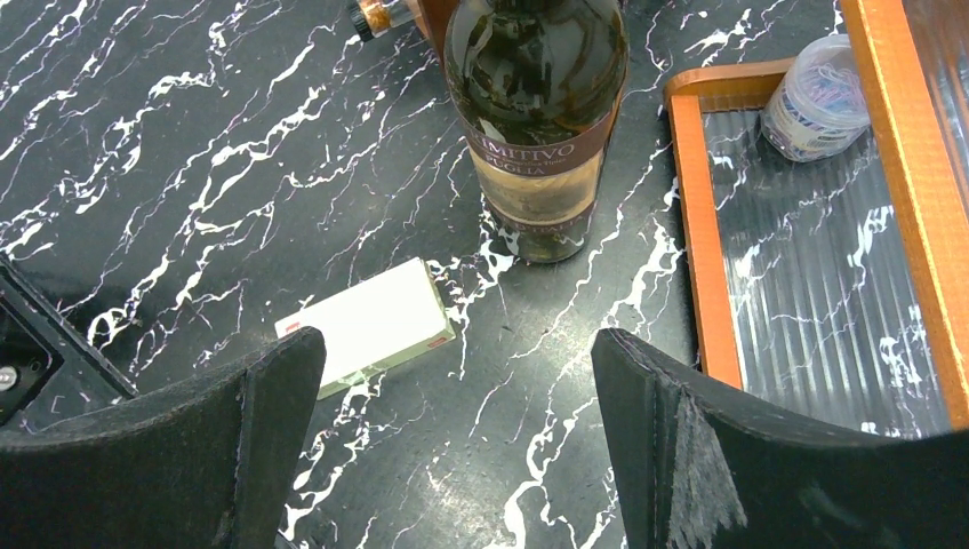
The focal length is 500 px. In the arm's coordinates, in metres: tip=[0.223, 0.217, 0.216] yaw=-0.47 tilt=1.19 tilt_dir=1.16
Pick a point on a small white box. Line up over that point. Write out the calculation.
Small white box: at (382, 323)
Going straight down, the gripper lands at: (519, 393)
Gap right in the picture ≈ -0.087 m
Gap up in the picture ≈ 0.045 m
Picture right, in the arm's axes = (cos(yaw), sin(yaw)) = (cos(-0.47), sin(-0.47)) = (0.892, -0.453)
Picture up, in the arm's axes = (-sin(yaw), cos(yaw)) = (0.453, 0.892)
Move = gap right × picture right + gap up × picture up = -0.087 × (0.892, -0.453) + 0.045 × (0.453, 0.892) = (-0.057, 0.080) m
New position = tip + move = (0.223, 0.217) + (-0.057, 0.080) = (0.166, 0.297) m
Distance to move = √((-0.057)² + 0.080²) = 0.098 m
Already lined up (within 0.02 m)? 0.098 ≥ 0.02, so no
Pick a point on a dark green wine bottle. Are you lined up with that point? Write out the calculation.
Dark green wine bottle: at (536, 52)
Going straight down, the gripper lands at: (519, 393)
Gap right in the picture ≈ 0.028 m
Gap up in the picture ≈ 0.097 m
Picture right, in the arm's axes = (cos(yaw), sin(yaw)) = (cos(-0.47), sin(-0.47)) = (0.892, -0.453)
Picture up, in the arm's axes = (-sin(yaw), cos(yaw)) = (0.453, 0.892)
Move = gap right × picture right + gap up × picture up = 0.028 × (0.892, -0.453) + 0.097 × (0.453, 0.892) = (0.069, 0.074) m
New position = tip + move = (0.223, 0.217) + (0.069, 0.074) = (0.292, 0.291) m
Distance to move = √(0.069² + 0.074²) = 0.101 m
Lined up (within 0.02 m)? 0.101 ≥ 0.02, so no
